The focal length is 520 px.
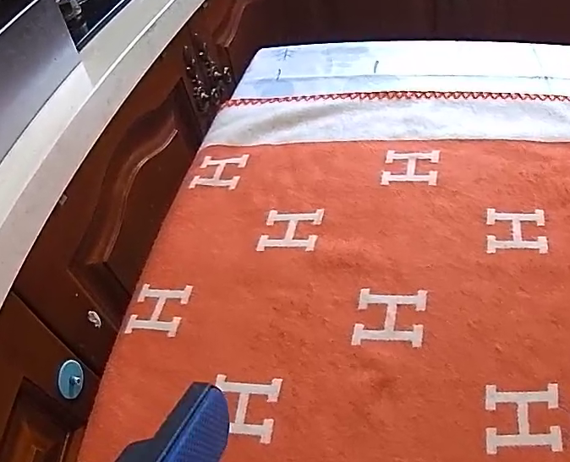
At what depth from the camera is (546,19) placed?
2.902 feet

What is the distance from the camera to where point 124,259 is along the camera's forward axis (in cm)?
55.5

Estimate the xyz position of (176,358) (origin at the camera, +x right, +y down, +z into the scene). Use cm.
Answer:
(-8.0, 8.9, 35.9)

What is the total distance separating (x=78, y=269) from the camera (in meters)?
0.476

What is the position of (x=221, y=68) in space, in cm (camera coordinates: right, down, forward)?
(-10.1, -23.9, 75.0)

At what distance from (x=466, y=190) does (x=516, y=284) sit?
9.9 cm

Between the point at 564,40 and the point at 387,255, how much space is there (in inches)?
32.50

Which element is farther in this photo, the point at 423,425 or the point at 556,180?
the point at 556,180

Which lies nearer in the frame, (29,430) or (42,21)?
(29,430)

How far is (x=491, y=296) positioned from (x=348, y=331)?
0.101 m

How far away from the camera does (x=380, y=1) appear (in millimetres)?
955

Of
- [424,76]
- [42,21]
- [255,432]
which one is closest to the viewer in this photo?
[255,432]

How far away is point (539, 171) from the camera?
15.75 inches

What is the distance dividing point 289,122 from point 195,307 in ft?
0.716

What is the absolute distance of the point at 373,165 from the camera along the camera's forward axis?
0.446 metres

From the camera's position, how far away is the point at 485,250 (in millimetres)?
360

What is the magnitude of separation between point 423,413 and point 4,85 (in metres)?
0.432

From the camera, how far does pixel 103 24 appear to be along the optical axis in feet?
1.860

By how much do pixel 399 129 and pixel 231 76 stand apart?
0.398 meters

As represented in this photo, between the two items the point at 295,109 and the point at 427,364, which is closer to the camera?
the point at 427,364

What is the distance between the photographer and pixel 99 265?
1.672ft

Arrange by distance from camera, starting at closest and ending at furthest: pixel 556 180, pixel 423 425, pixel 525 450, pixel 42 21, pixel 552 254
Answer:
1. pixel 525 450
2. pixel 423 425
3. pixel 552 254
4. pixel 556 180
5. pixel 42 21

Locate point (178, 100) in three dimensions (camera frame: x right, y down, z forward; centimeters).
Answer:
(-14.1, -16.5, 64.8)
